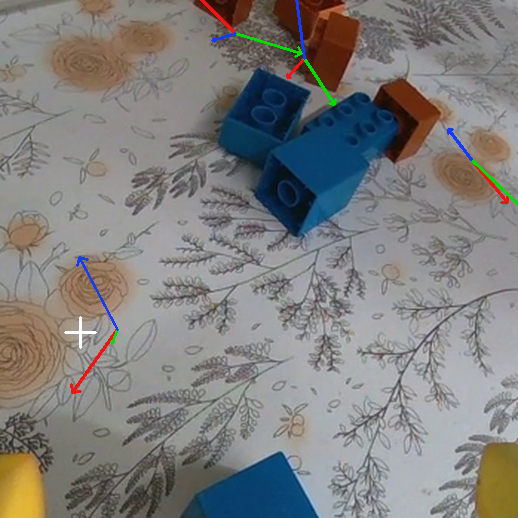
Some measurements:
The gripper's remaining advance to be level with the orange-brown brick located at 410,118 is 244 millimetres.
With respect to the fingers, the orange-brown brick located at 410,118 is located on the right.
